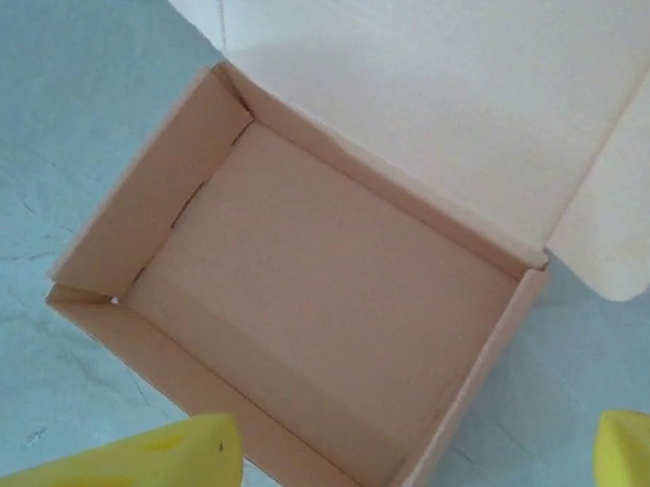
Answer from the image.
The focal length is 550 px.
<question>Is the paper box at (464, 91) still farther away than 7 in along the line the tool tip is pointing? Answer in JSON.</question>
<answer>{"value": false}</answer>
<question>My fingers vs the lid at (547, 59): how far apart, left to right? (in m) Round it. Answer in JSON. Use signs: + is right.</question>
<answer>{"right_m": 0.03}</answer>
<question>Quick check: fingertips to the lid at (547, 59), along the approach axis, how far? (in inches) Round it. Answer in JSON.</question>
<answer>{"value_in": 3}</answer>
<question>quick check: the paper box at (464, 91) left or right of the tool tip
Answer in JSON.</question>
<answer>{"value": "right"}</answer>
